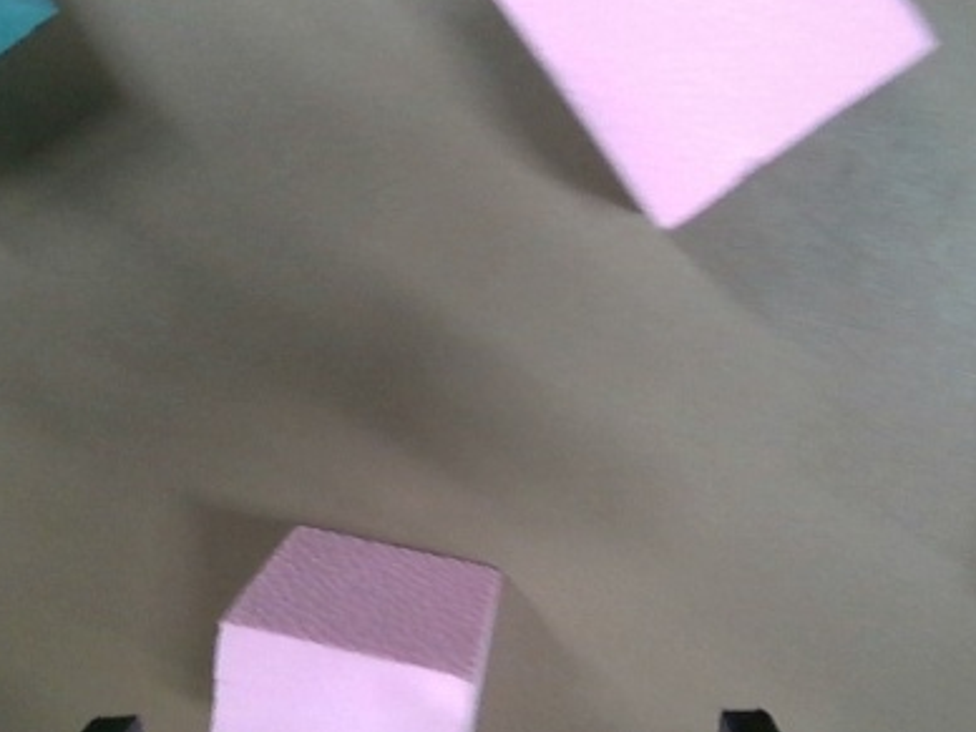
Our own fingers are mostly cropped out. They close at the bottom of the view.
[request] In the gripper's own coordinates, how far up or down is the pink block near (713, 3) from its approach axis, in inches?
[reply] Up 4.9 inches
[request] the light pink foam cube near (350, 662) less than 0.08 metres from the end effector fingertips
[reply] Yes
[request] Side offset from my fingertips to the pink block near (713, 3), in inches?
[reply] Right 2.0 inches
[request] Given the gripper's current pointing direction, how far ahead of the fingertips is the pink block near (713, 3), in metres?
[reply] ~0.028 metres
